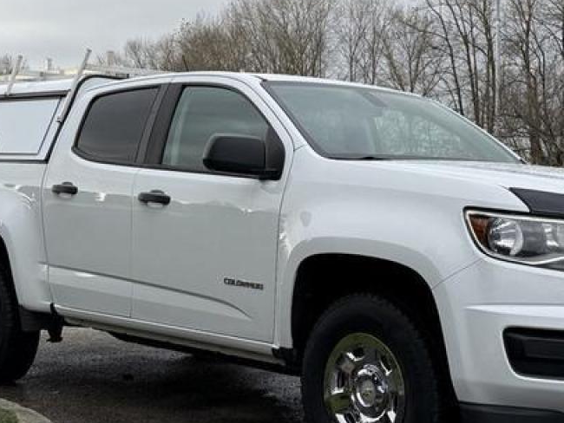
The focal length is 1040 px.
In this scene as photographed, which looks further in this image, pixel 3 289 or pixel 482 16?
pixel 482 16

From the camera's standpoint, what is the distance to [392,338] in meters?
4.68

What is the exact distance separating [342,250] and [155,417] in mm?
2425

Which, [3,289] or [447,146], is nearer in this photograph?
[447,146]

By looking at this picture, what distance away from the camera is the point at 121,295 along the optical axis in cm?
622

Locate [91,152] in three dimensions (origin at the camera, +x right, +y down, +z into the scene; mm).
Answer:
(-1196, -372, 6619)

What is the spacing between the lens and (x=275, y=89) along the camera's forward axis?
5783 millimetres

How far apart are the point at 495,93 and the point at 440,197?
3968 cm

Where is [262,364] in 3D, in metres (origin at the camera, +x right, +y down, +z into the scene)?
(-0.10, 0.83, 5.68)

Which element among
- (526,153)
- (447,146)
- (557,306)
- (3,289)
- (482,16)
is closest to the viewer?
(557,306)

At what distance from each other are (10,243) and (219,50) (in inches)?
1690

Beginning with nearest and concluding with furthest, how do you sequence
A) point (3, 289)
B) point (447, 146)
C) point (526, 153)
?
point (447, 146)
point (3, 289)
point (526, 153)

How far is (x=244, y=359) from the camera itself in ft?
18.7

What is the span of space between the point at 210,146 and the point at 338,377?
1.32 m

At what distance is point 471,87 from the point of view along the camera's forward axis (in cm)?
5426

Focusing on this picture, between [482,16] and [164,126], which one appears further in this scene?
[482,16]

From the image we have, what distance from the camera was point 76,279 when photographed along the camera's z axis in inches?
258

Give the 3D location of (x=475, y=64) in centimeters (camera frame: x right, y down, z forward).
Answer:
(1028, -783, 5455)

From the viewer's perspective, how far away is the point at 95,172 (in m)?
6.46

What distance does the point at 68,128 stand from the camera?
693 cm

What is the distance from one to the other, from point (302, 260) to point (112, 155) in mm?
1879

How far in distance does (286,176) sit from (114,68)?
2.60 metres

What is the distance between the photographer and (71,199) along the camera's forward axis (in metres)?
6.58
